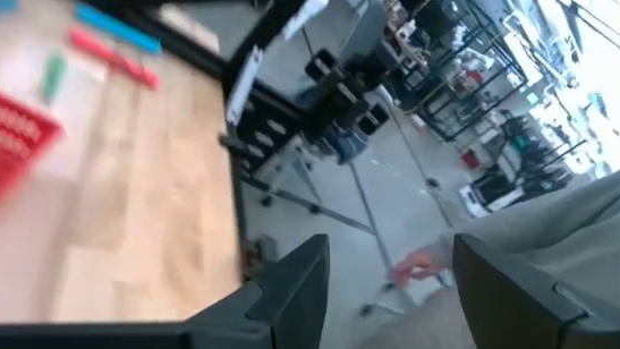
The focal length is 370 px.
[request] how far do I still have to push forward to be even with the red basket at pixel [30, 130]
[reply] 25.3 centimeters
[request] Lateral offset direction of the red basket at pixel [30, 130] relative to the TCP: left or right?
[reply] Left
